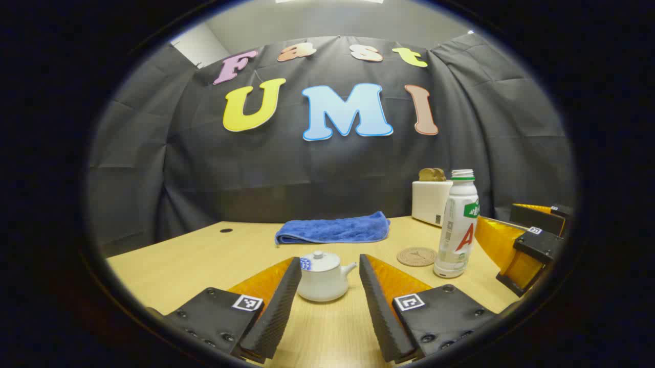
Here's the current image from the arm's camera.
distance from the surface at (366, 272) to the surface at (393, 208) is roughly 67.0 cm
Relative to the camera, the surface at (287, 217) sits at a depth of 73.5 cm.
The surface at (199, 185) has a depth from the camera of 67.7 cm.
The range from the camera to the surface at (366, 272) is 10.8 cm.
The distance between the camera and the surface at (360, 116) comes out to 68.0 cm.
